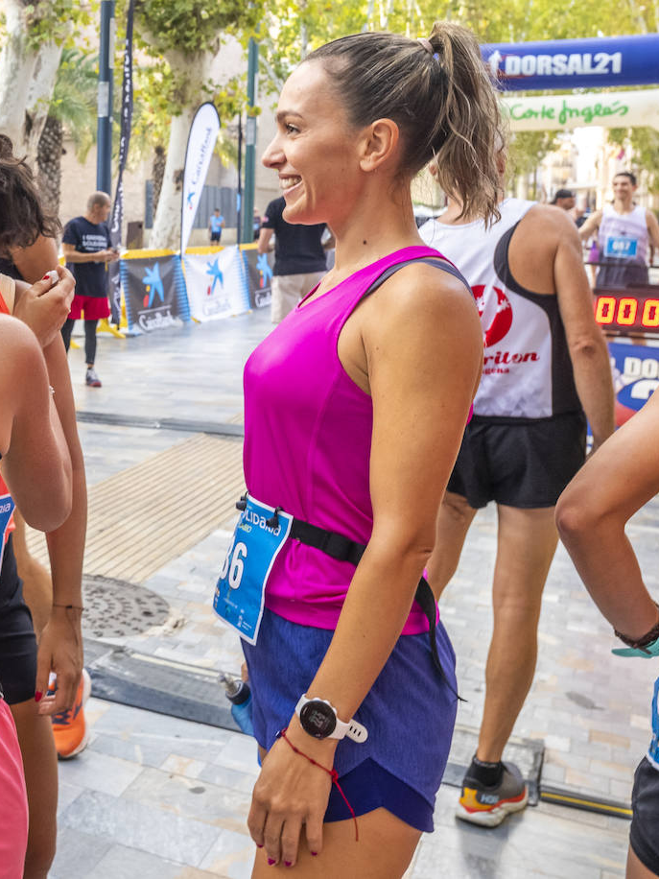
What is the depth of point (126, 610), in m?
4.918
